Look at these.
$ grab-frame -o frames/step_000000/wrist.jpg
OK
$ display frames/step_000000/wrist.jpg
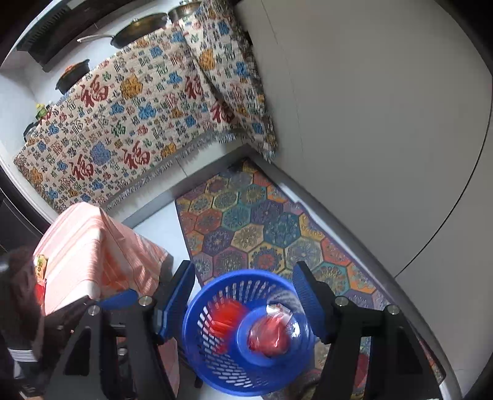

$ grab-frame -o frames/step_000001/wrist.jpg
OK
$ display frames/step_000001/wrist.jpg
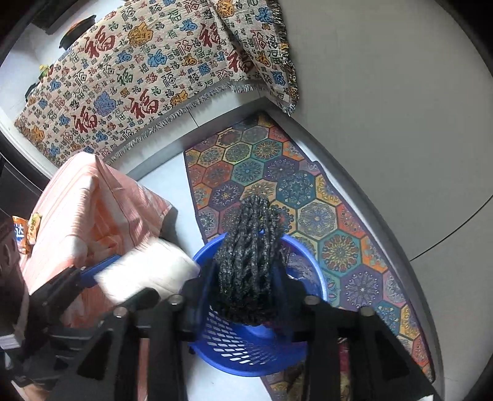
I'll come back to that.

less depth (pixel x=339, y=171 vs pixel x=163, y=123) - pixel x=339, y=171
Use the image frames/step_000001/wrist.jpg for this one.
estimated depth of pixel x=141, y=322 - 60 mm
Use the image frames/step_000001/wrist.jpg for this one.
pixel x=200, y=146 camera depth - 827 mm
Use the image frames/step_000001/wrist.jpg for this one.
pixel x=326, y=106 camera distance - 379 mm
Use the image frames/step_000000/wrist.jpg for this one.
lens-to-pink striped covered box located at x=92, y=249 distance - 222 mm
